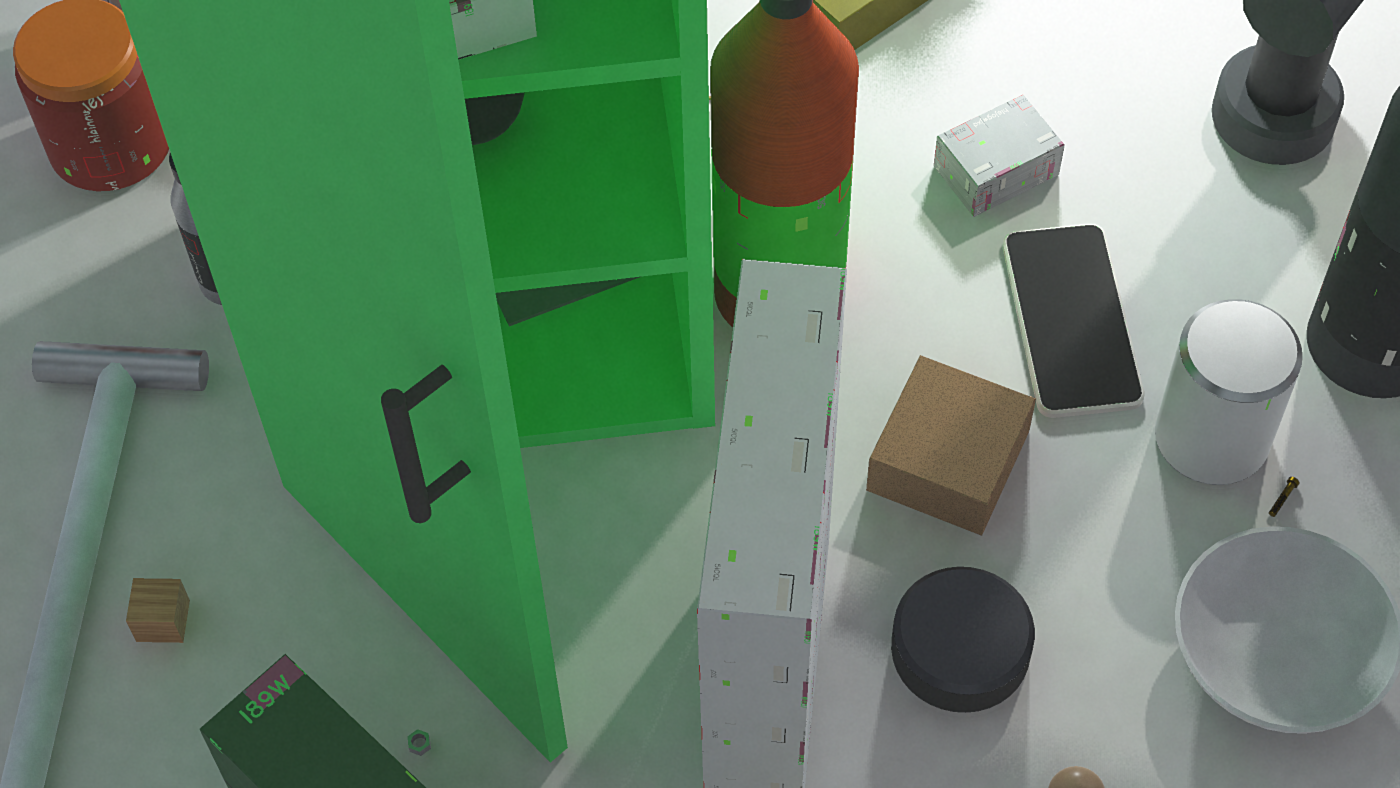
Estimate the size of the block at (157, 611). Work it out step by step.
Real span ≈ 3.8 cm
Endpoints: (156, 641), (159, 579)
Apparent span = √((159 − 156)² + (641 − 579)²) = 62 px
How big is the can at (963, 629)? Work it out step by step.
Real span ≈ 8.9 cm
Endpoints: (948, 710), (976, 568)
Apparent span = √((976 − 948)² + (710 − 568)²) = 145 px
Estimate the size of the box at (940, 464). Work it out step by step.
Real span ≈ 9.3 cm
Endpoints: (922, 512), (976, 376)
Apparent span = √((976 − 922)² + (512 − 376)²) = 146 px
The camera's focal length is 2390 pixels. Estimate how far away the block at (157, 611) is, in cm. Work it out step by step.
Distance from the camera = focal length × real span ÷ apparent span = 2390 × 3.8 ÷ 62 = 146.5 cm
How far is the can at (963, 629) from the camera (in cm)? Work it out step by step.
Distance from the camera = focal length × real span ÷ apparent span = 2390 × 8.9 ÷ 145 = 146.7 cm
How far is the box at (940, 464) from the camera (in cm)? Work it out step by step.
Distance from the camera = focal length × real span ÷ apparent span = 2390 × 9.3 ÷ 146 = 152.2 cm
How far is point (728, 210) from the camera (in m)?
1.48
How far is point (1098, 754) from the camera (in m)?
1.43
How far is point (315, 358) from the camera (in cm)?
125.9
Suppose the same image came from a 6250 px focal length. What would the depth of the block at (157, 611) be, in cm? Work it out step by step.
Distance from the camera = focal length × real span ÷ apparent span = 6250 × 3.8 ÷ 62 = 383.1 cm
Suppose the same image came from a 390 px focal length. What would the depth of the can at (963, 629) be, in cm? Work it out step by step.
Distance from the camera = focal length × real span ÷ apparent span = 390 × 8.9 ÷ 145 = 23.9 cm
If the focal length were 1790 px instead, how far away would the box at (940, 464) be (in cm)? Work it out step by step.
Distance from the camera = focal length × real span ÷ apparent span = 1790 × 9.3 ÷ 146 = 114.0 cm
